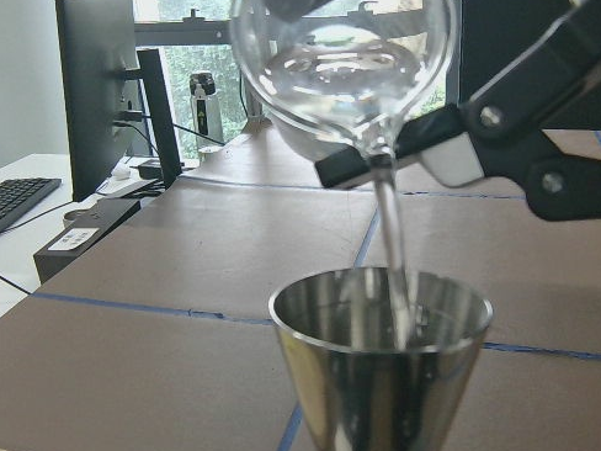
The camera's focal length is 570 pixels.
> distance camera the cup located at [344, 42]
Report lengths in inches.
5.6 inches
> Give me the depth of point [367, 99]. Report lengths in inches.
5.6 inches
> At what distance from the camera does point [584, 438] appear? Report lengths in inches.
18.6 inches
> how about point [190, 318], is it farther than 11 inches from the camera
Yep
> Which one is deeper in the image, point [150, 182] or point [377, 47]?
Point [150, 182]
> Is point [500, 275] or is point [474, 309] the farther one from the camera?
Point [500, 275]
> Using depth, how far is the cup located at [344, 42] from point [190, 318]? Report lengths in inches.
22.7 inches
